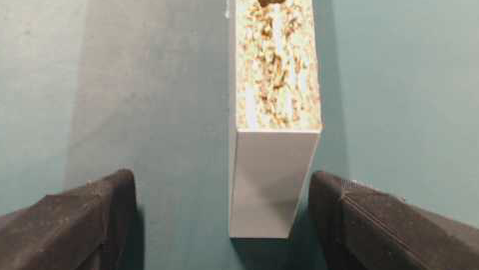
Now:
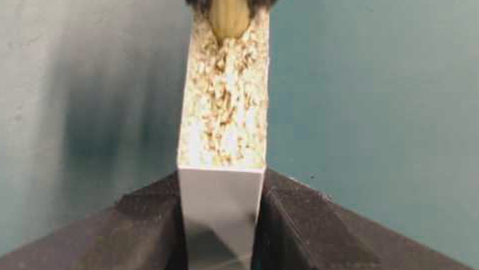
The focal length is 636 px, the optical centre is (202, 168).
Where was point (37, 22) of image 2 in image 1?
out of view
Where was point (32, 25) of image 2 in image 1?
out of view
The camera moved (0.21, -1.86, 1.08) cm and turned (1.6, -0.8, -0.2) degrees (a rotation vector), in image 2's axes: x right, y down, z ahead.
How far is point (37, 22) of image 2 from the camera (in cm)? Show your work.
Same point in image 1: out of view, so can't triangulate
Estimated depth ≈ 17.0 cm
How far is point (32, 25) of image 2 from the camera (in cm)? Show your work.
Same point in image 1: out of view, so can't triangulate
Estimated depth ≈ 17.0 cm
